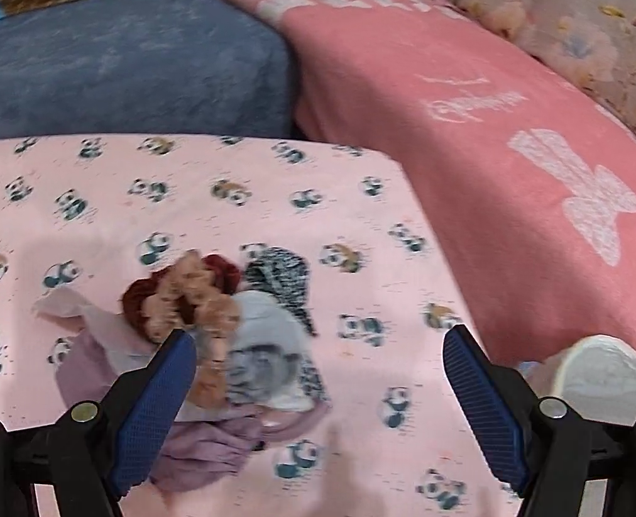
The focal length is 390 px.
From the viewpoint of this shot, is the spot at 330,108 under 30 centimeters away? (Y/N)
N.
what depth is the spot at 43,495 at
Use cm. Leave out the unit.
15.7
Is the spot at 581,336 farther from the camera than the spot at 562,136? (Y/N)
N.
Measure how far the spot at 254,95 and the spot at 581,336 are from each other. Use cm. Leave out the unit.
61.4
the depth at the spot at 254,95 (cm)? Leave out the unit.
62.4
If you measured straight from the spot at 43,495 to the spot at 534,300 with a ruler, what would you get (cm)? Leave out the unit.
49.4
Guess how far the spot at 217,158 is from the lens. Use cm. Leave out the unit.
36.0
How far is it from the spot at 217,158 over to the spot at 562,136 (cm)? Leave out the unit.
53.5
